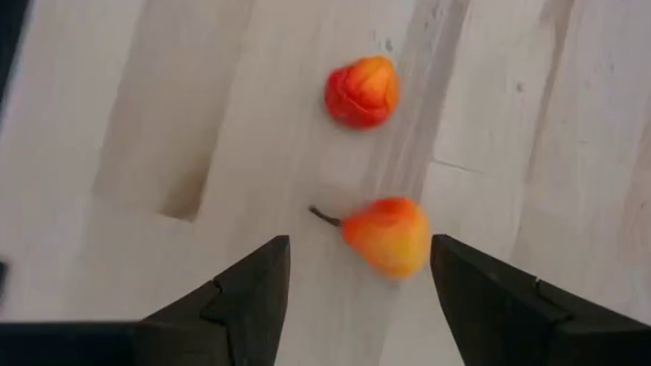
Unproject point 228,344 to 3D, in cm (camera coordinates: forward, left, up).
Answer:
(5.8, 1.6, -2.7)

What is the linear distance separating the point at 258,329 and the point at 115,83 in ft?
0.436

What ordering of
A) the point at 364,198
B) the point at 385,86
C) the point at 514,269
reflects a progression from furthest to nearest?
the point at 364,198, the point at 385,86, the point at 514,269

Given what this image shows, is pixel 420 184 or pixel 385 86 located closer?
pixel 385 86

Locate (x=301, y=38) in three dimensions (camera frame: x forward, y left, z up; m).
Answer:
(0.158, 0.010, 0.064)

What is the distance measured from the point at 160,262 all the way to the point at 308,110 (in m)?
0.092

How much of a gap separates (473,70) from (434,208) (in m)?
0.065

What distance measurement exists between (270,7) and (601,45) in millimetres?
152

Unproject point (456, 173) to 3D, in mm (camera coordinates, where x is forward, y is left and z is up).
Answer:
(160, -59, 4)

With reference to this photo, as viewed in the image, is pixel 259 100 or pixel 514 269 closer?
pixel 514 269

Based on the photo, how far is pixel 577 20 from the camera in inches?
6.45

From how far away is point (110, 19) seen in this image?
15.3 centimetres

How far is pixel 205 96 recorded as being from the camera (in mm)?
155

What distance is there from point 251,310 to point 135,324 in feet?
0.116

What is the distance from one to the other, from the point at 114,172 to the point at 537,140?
18.9cm

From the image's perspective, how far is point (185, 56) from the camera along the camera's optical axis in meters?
0.155

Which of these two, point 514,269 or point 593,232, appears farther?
point 593,232

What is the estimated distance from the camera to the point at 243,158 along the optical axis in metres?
0.156

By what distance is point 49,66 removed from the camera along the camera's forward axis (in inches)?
5.98

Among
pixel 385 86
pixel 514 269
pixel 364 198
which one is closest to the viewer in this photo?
pixel 514 269

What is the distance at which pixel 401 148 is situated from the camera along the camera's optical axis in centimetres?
15.9

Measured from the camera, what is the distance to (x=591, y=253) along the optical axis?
162 millimetres

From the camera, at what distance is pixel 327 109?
0.495ft
